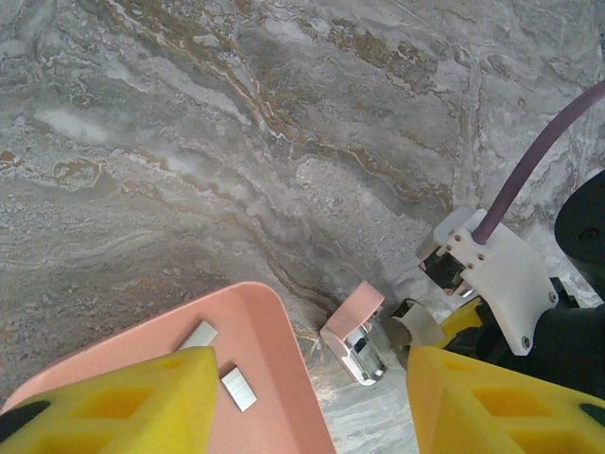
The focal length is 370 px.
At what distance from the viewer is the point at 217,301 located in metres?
0.23

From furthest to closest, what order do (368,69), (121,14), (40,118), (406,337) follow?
(368,69) → (406,337) → (121,14) → (40,118)

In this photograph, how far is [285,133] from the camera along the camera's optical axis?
0.26m

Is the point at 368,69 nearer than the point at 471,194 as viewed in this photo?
Yes

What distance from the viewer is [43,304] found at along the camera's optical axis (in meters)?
0.18

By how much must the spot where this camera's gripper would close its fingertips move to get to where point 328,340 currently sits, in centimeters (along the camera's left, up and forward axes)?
(-1.4, -4.3, 16.5)

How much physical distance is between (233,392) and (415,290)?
0.560 feet

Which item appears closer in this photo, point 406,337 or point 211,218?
point 211,218

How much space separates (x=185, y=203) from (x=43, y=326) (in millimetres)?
96

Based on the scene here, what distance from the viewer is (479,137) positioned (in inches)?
14.66

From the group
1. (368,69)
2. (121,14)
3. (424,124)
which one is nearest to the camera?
(121,14)

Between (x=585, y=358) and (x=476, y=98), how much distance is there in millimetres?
282

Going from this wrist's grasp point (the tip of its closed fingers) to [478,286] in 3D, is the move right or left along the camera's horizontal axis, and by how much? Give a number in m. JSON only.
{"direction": "right", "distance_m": 0.087}

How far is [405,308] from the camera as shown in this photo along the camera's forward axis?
28.2 cm

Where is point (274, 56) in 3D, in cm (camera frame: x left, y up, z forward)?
(2.3, 12.0, 26.0)

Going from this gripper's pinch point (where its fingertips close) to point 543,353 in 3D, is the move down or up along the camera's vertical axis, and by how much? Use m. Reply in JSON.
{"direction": "down", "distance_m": 0.029}

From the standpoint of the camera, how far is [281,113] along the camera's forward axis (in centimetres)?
26.0

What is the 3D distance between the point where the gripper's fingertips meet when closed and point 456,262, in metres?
0.14

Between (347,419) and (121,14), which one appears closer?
(121,14)

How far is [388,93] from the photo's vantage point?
1.028ft

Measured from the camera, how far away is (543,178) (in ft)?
1.40

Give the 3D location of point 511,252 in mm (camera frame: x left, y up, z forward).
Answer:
(-111, -13, 200)

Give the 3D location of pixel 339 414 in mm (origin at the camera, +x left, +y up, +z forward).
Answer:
(-24, -137, 271)

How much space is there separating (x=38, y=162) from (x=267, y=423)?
20.3 cm

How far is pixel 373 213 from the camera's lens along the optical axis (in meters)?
0.30

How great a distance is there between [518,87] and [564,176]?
0.427 ft
